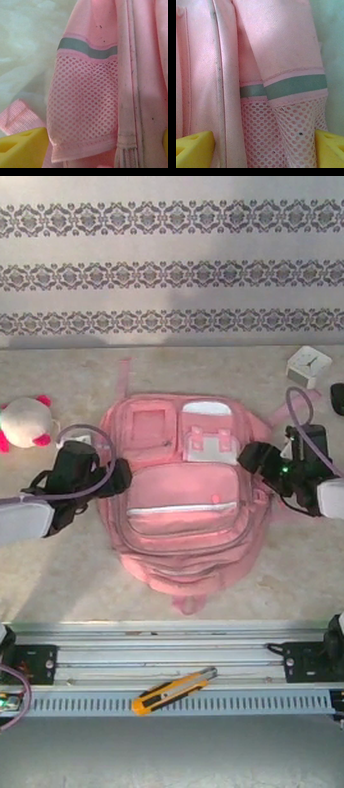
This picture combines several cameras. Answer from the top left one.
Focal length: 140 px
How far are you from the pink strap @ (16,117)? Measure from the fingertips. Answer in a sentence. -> The Euclidean distance from the gripper fingertips to the pink strap @ (16,117) is 80 millimetres.
